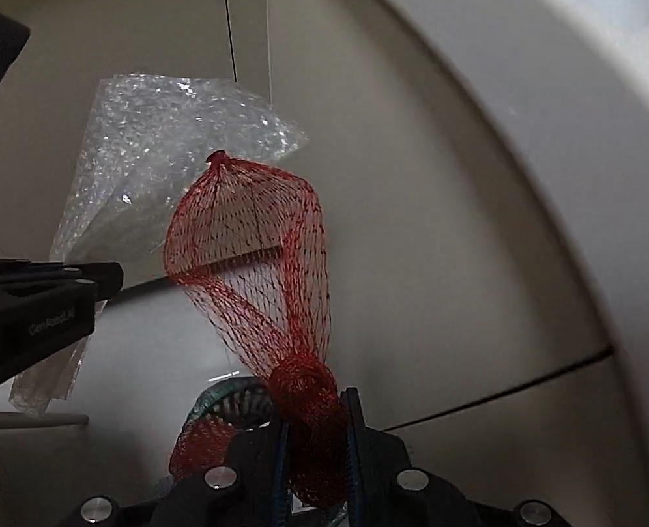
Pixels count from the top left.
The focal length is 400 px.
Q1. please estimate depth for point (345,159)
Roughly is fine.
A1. 29 cm

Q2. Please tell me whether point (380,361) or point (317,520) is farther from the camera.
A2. point (317,520)

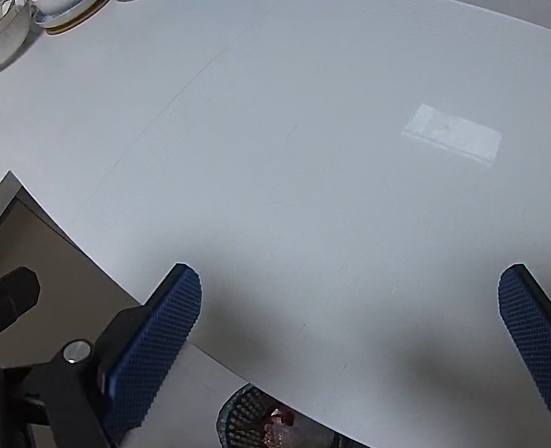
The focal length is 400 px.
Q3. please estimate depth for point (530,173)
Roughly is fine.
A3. 32 cm

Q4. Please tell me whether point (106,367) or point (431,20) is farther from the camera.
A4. point (431,20)

